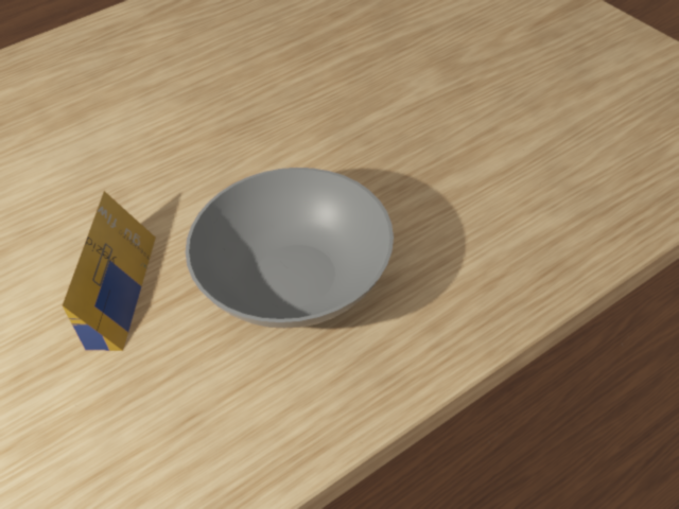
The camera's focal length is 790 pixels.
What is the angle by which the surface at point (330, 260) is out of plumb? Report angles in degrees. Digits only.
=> 86
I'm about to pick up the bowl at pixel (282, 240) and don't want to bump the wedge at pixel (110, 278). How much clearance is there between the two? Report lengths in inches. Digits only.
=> 2.6
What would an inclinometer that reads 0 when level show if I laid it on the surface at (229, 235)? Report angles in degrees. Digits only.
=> 48
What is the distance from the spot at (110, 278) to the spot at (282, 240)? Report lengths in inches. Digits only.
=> 6.0
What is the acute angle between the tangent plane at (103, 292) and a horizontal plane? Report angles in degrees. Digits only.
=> 62
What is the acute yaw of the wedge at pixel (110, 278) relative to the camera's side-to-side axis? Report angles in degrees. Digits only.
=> 87
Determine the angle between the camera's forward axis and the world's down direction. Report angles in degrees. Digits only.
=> 41
